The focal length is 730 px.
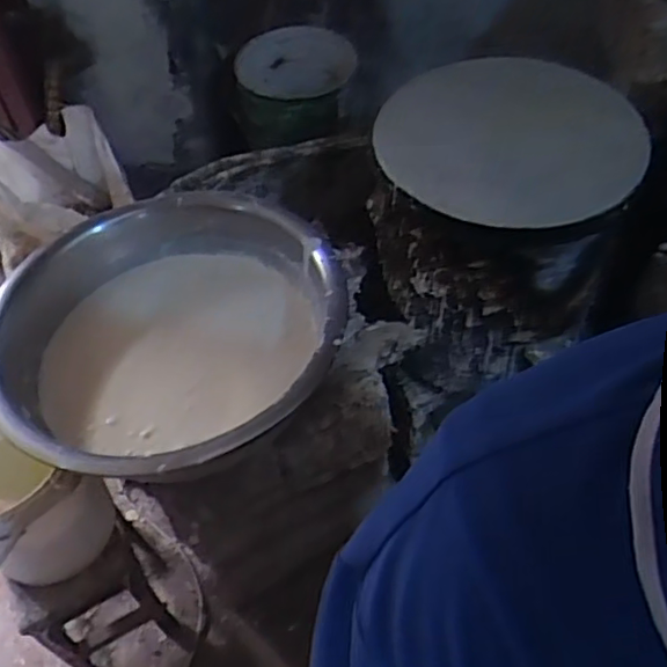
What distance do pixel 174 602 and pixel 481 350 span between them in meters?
0.871

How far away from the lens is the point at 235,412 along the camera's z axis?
3.524 ft

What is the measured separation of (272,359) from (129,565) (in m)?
0.521

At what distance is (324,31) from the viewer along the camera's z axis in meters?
2.063

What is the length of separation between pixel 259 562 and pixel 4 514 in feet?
1.895

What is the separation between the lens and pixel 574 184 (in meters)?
1.019

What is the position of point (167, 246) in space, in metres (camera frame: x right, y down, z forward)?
(-0.284, -0.149, 1.248)

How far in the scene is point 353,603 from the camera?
0.857 ft

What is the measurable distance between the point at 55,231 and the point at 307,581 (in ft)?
2.972

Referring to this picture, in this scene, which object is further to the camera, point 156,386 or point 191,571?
point 191,571

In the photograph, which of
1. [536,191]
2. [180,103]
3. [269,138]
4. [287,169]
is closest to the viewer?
[536,191]

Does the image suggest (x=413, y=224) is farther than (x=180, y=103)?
No

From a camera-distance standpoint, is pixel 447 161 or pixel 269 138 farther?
pixel 269 138

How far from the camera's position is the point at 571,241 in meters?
1.019

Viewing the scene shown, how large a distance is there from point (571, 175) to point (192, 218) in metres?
0.601

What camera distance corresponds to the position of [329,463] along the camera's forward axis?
1.217 metres

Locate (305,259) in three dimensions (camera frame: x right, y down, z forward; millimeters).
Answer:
(-45, -116, 1155)

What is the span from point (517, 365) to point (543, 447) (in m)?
1.045

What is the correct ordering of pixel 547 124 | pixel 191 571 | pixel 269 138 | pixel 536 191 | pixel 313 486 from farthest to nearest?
pixel 269 138 > pixel 191 571 > pixel 313 486 > pixel 547 124 > pixel 536 191

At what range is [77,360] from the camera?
1.124 m

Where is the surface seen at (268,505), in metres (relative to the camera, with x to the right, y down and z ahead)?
(-0.111, 0.291, 1.238)

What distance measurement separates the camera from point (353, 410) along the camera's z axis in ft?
3.739

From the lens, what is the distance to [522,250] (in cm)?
100.2
